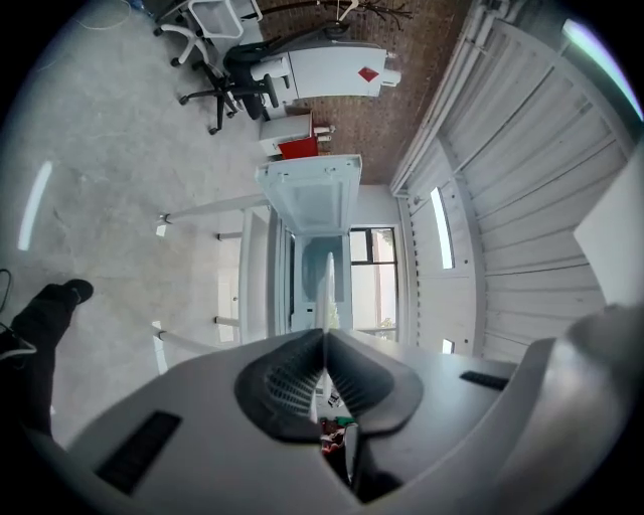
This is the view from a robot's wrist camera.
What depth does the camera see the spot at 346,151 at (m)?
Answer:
Around 2.51 m.
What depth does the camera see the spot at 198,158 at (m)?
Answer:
Around 0.80 m.
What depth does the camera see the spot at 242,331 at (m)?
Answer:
Around 0.53 m.
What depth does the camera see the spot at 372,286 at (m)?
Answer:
Around 3.43 m.
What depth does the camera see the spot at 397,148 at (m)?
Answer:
Around 2.34 m.
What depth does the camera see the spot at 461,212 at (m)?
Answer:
Around 1.49 m.
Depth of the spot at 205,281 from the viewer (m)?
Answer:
Roughly 0.92 m from the viewpoint.
